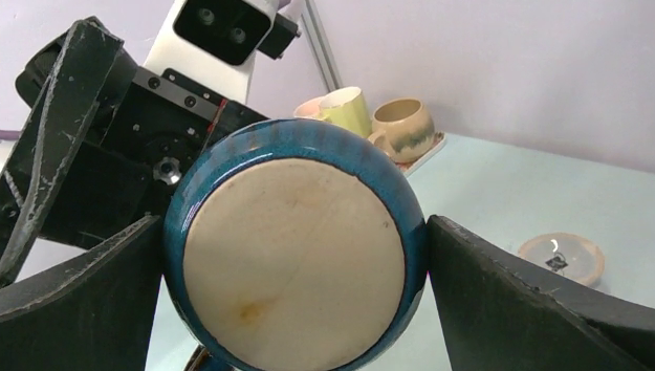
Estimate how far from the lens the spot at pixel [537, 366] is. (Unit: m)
The depth is 0.083 metres.

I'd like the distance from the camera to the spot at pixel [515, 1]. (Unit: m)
Roughly 0.590 metres from the viewpoint.

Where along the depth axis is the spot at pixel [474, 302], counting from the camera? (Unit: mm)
Close to 111 millimetres.

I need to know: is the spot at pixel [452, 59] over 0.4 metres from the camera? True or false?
True

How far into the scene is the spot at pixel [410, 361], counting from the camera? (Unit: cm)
Looks like 46.7 centimetres.

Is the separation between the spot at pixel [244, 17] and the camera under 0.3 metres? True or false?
True

